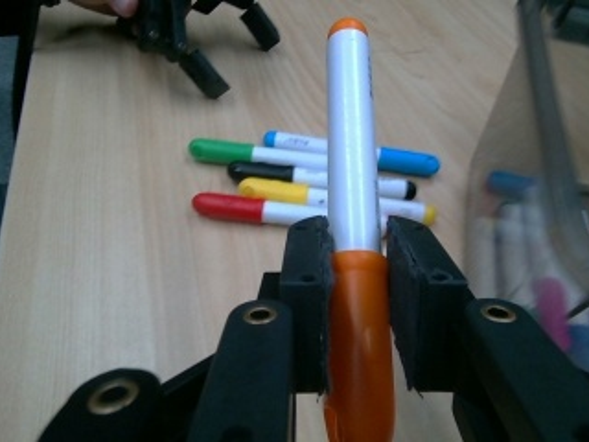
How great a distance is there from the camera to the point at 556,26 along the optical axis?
0.801 feet

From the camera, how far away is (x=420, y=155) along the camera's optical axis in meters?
0.297

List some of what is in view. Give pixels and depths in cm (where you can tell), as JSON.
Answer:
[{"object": "clear grey bin", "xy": [558, 194]}, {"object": "orange marker", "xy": [352, 174], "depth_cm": 12.5}]

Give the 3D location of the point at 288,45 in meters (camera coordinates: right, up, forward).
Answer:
(-0.006, 0.181, 0.413)

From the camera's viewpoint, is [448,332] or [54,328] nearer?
[448,332]

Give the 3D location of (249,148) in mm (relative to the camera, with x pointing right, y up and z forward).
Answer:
(-32, 52, 292)

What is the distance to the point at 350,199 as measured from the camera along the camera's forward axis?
0.119 m

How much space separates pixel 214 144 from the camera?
29.3cm

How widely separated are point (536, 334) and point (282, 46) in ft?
1.324

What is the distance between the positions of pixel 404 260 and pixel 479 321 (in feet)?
0.077

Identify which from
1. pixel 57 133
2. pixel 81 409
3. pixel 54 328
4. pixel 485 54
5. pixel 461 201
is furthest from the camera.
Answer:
pixel 485 54

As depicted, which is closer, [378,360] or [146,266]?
[378,360]

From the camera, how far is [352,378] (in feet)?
0.292

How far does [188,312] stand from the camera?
0.231 metres

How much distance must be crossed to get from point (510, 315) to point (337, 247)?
0.169 ft

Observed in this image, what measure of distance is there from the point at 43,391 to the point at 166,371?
58mm

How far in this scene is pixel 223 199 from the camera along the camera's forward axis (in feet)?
0.860

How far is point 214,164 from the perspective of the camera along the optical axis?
0.996ft
